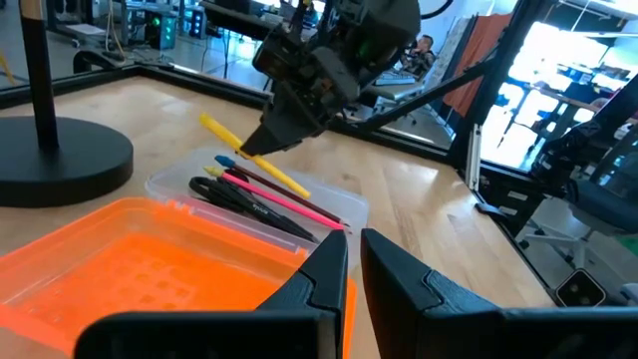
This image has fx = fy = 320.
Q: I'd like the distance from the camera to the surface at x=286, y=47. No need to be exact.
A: 32 centimetres
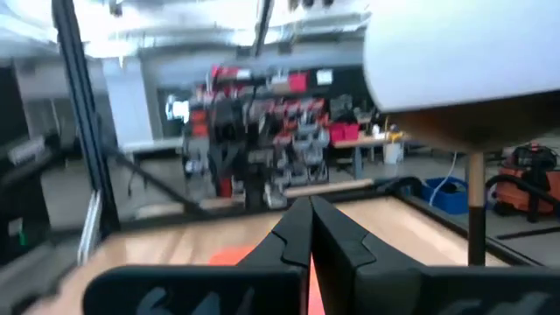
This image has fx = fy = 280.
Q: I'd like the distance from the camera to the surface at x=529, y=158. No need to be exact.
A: 229 centimetres
